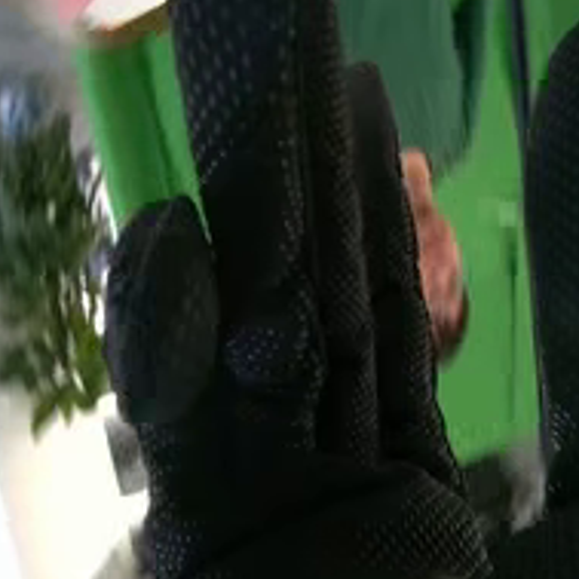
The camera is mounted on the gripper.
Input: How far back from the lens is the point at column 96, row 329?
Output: 244 cm
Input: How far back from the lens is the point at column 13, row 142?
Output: 209 cm
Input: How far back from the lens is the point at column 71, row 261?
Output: 233 cm
